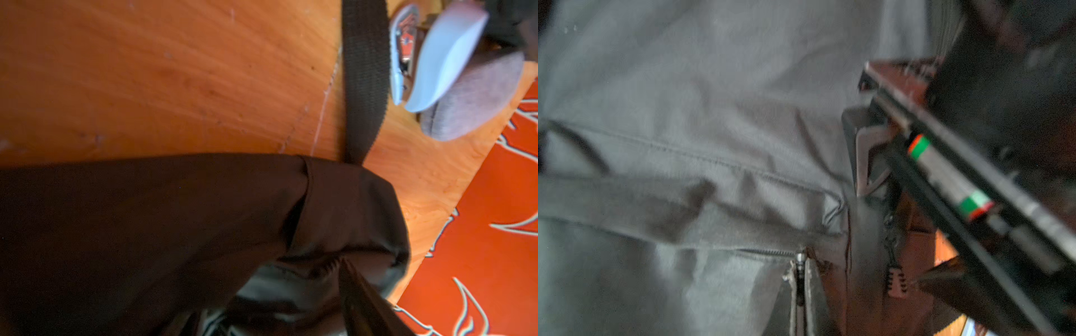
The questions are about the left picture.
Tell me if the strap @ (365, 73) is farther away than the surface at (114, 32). yep
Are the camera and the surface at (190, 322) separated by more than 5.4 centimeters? yep
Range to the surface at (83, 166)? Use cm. 6.7 centimeters
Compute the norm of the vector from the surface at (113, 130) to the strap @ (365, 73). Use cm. 13.5 centimeters
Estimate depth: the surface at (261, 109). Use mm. 98 millimeters
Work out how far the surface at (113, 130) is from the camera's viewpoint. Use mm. 69 millimeters
